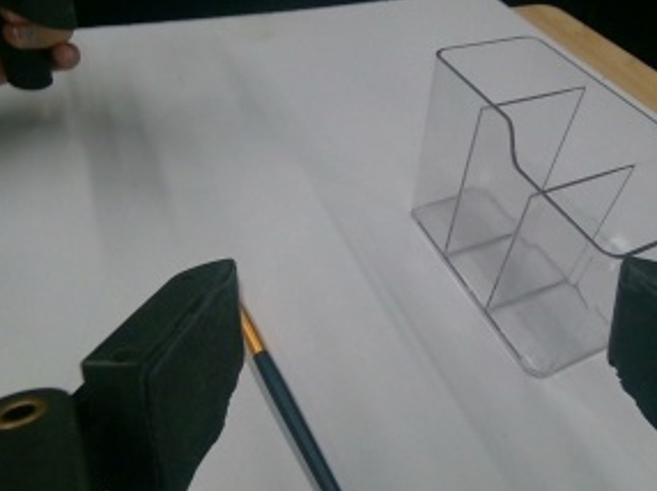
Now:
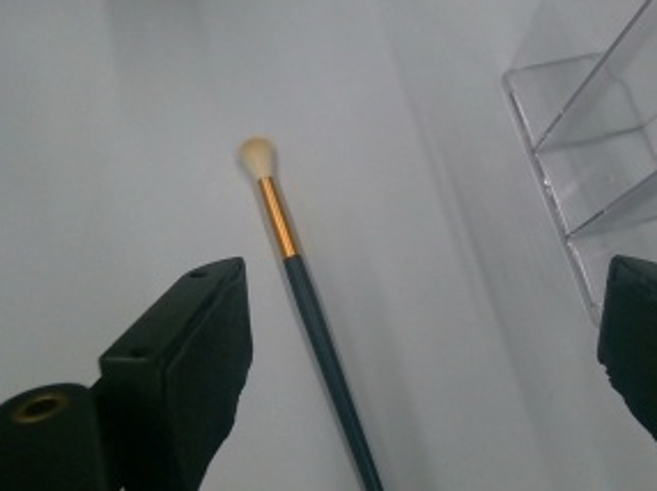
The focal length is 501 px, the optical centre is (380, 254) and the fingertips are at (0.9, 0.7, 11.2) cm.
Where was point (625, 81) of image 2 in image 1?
[490, 194]
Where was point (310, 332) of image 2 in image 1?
[280, 408]
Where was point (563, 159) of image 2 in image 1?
[470, 260]
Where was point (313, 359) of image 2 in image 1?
[283, 427]
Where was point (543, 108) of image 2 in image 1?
[442, 225]
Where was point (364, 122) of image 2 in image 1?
[306, 251]
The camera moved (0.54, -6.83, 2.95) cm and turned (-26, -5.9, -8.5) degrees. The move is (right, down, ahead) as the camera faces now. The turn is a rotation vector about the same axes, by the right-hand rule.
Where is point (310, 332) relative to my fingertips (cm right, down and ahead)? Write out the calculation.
Same point in image 1: (280, 408)
Lens distortion: small
Without the rotation = (280, 408) rotated by (26, 5.9, 8.5) degrees = (331, 164)
Shift in y = 164 - 332 = -168 px
Pixels from centre = 164 - 254 = -90 px
Depth = (focal length · move down - pixels from centre · move ahead) / shift = (501 · (-6.83) - (-90) · 2.95) / (-168) = (-3421.83 - (-265.5)) / (-168) = -3156.33 / (-168) = 18.8 cm
Right of the camera = (x - centre x) · depth / focal length = (310 - 380) · 18.8 / 501 = -2.6 cm
Down from the camera = (y - centre y) · depth / focal length = (332 - 254) · 18.8 / 501 = 2.9 cm
Offset = (right, down, depth) - fingertips = (-2.6, 2.9, 18.8) - (0.9, 0.7, 11.2) = (-3.5, 2.2, 7.6) cm
If I closed now, would that point be between the fingertips? no
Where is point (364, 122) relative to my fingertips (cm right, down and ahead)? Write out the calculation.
Same point in image 1: (306, 251)
Lens distortion: small
Without the rotation = (306, 251) rotated by (26, 5.9, 8.5) degrees = (373, -1)
Shift in y = -1 - 122 = -123 px
Pixels from centre = -1 - 254 = -255 px
Depth = (focal length · move down - pixels from centre · move ahead) / shift = (501 · (-6.83) - (-255) · 2.95) / (-123) = (-3421.83 - (-752.25)) / (-123) = -2669.58 / (-123) = 21.7 cm
Right of the camera = (x - centre x) · depth / focal length = (364 - 380) · 21.7 / 501 = -0.7 cm
Down from the camera = (y - centre y) · depth / focal length = (122 - 254) · 21.7 / 501 = -5.7 cm
Offset = (right, down, depth) - fingertips = (-0.7, -5.7, 21.7) - (0.9, 0.7, 11.2) = (-1.6, -6.4, 10.5) cm
If I closed now, would that point be between the fingertips? no
